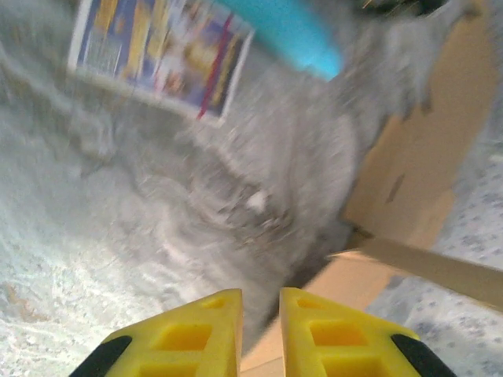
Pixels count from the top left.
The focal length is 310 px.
1. Is the teal marker sitting left or right of the fingertips?
(A) left
(B) right
B
2. How much approach distance remains between the fingertips and the cardboard at <402, 198>?
(A) 0.175 m
(B) 0.325 m
B
3. How much more forward travel do the fingers need to be level with the teal marker?
(A) 0.077 m
(B) 0.146 m
B
4. From the jaws, how far left or right is the cardboard at <402, 198>?
(A) right 0.206 m
(B) left 0.206 m
A
